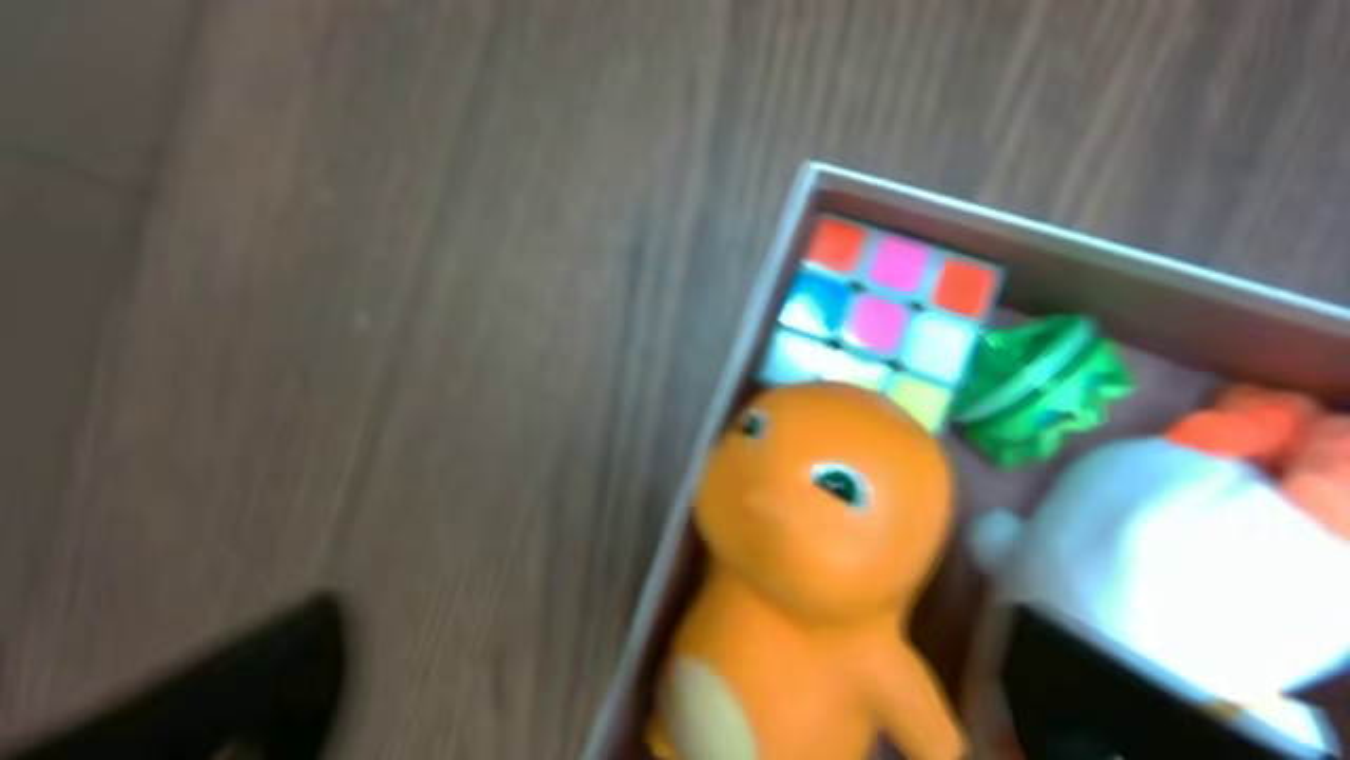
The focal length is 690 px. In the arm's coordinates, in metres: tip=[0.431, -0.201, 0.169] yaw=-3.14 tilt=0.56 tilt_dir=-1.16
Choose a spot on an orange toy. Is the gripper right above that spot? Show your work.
Orange toy: pixel (794, 674)
Spot straight below the gripper: (747, 536)
Error right in the picture ≈ 0.010 m
Error up in the picture ≈ -0.036 m
Picture right, in the arm's axes = (cos(yaw), sin(yaw)) = (cos(-3.14), sin(-3.14)) = (-1.000, -0.002)
Picture up, in the arm's axes = (-sin(yaw), cos(yaw)) = (0.002, -1.000)
Move = error right × picture right + error up × picture up = 0.010 × (-1.000, -0.002) + (-0.036) × (0.002, -1.000) = (-0.010, 0.036) m
Target = tip + move = (0.431, -0.201) + (-0.010, 0.036) = (0.421, -0.165) m
Distance to move = √((-0.010)² + 0.036²) = 0.037 m
Lined up (within 0.02 m)? 0.037 ≥ 0.02, so no
